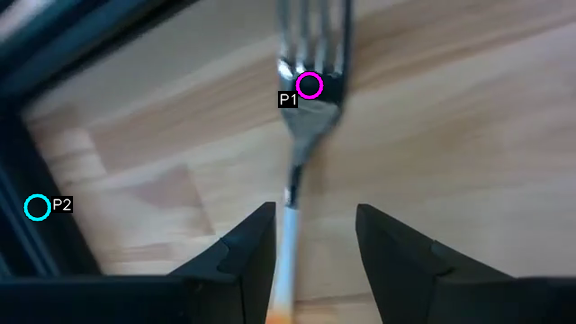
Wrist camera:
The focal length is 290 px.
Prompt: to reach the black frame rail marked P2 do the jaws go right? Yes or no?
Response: No

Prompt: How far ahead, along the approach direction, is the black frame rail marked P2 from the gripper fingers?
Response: Approx. 5.2 cm

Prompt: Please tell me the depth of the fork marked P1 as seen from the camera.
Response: Approx. 10.7 cm

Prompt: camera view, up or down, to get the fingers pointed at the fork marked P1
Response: Up

